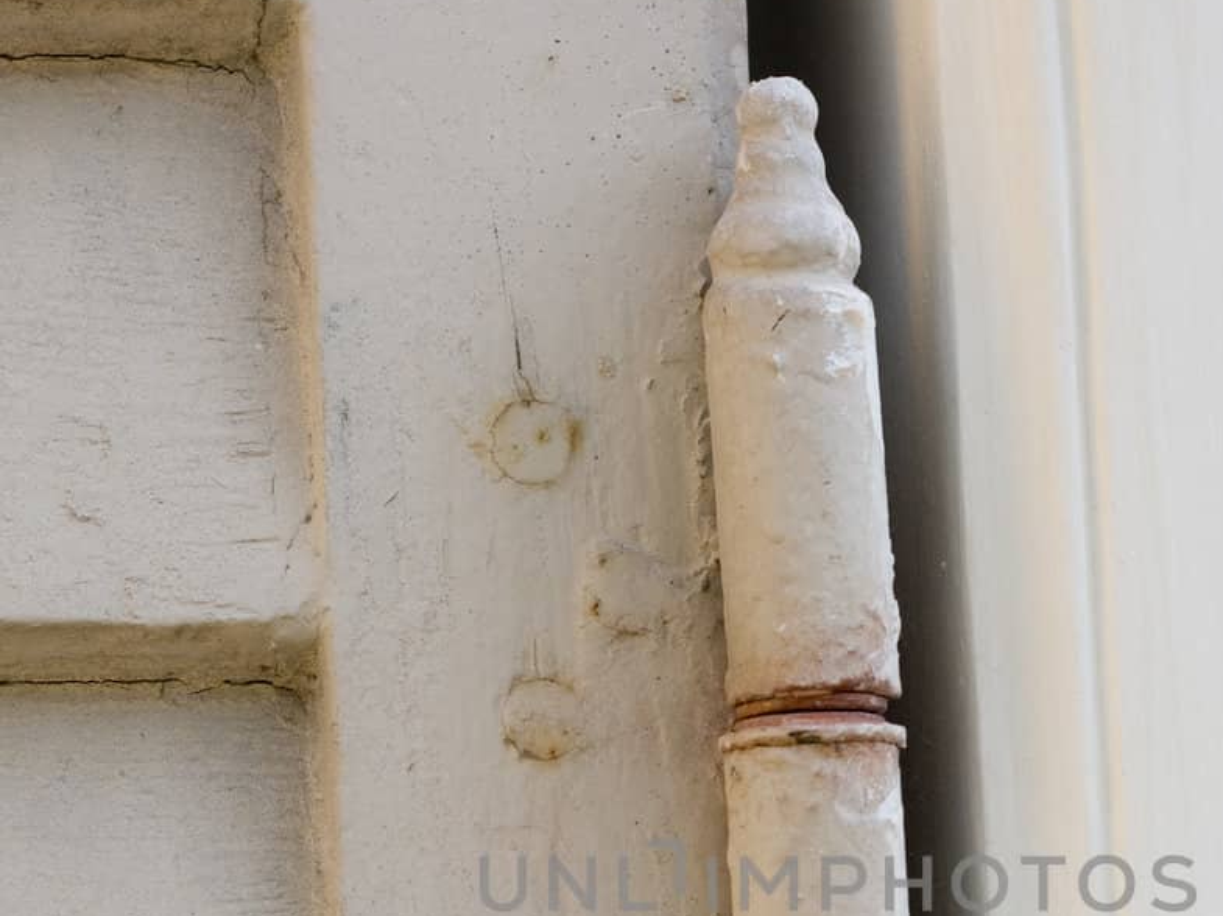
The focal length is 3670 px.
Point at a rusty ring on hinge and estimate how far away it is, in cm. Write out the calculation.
Location: (814, 701)
Edges: (734, 708), (888, 700)
Apparent size = sqrt((888 - 734)^2 + (708 - 700)^2) = 154 px
Physical size ≈ 1.6 cm
Depth = focal length * physical size / apparent size = 3670 * 1.6 / 154 = 38.1 cm
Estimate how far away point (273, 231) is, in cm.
39.3
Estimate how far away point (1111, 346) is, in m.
0.40
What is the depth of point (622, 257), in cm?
39.7
